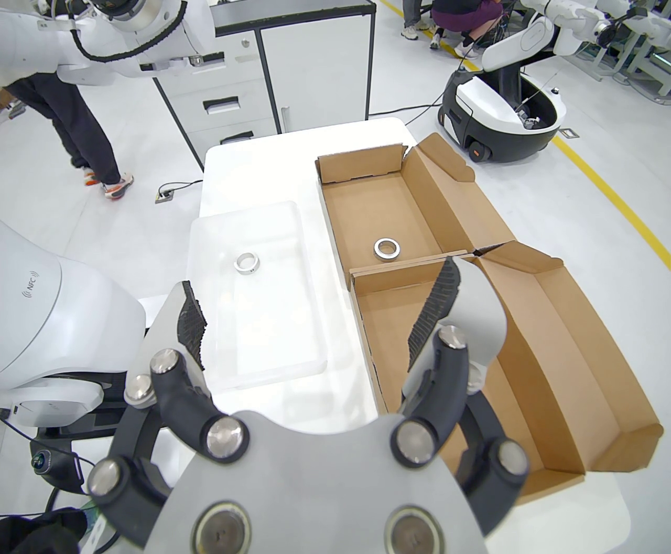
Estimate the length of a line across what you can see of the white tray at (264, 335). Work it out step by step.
Real size ~ 31.8 cm
Edges: (237, 212), (269, 383)
Size in the image = sqrt((269 - 237)**2 + (383 - 212)**2) = 174 px
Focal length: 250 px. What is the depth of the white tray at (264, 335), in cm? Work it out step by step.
Depth = focal length * real size / size in the image = 250 * 31.8 / 174 = 45.7 cm
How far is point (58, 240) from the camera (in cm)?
150.8
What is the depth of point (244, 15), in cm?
77.1
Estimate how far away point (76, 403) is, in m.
0.393
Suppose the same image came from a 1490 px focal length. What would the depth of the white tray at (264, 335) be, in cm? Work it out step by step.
Depth = focal length * real size / size in the image = 1490 * 31.8 / 174 = 272.3 cm
